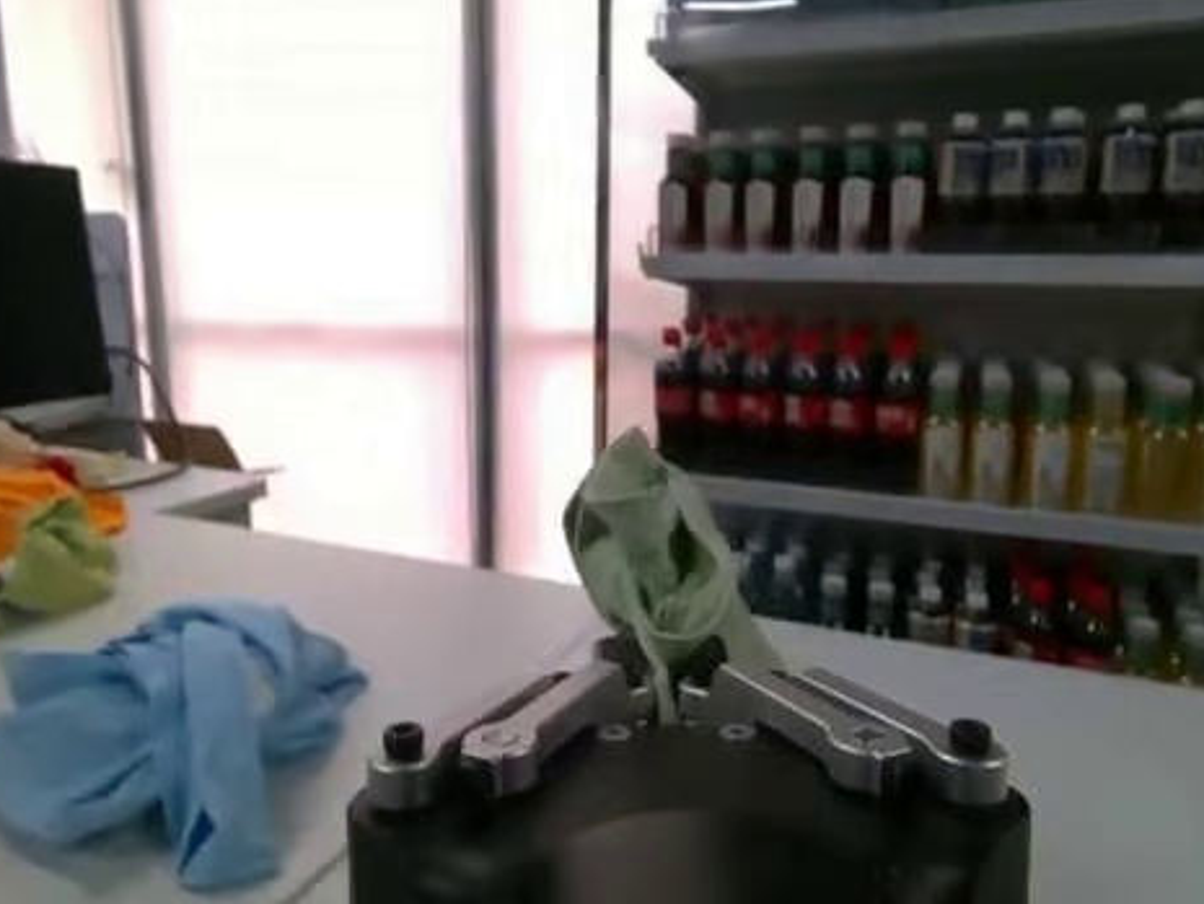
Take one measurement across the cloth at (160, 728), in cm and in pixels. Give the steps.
True span ≈ 16.0 cm
Endpoints: (8, 686), (282, 763)
Span in the image = √((282 − 8)² + (763 − 686)²) = 285 px
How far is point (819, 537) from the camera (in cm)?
154.3
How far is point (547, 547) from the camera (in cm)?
229.4
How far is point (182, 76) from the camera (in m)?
2.468
